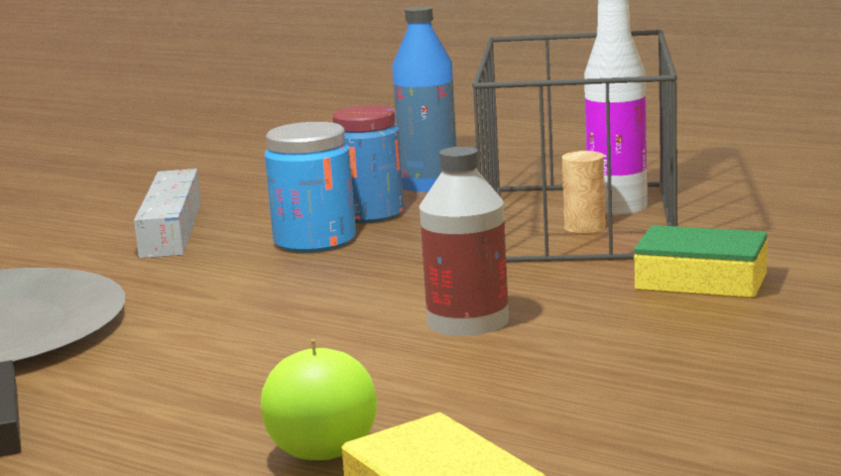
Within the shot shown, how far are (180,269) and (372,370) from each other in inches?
13.09

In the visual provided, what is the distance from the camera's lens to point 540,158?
5.388 feet

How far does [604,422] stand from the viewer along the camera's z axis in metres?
0.953

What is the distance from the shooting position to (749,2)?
265.5 centimetres

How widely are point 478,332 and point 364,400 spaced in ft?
0.767

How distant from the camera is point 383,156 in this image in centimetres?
141.2

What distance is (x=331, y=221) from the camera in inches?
52.88

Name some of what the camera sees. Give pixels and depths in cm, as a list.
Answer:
- cylinder (583, 191): 134.5 cm

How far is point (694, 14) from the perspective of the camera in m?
2.563

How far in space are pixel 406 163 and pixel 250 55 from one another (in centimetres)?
98.1

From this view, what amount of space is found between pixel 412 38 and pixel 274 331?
1.520ft

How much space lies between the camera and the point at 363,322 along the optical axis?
1164 mm

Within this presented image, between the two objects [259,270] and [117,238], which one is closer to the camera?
[259,270]

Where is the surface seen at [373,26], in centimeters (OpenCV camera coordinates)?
(-8.9, -40.2, 266.4)

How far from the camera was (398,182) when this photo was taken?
4.707 feet

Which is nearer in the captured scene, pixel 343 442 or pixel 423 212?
pixel 343 442

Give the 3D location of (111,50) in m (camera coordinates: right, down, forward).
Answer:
(-0.569, -0.346, 2.589)

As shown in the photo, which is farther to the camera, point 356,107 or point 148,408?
point 356,107
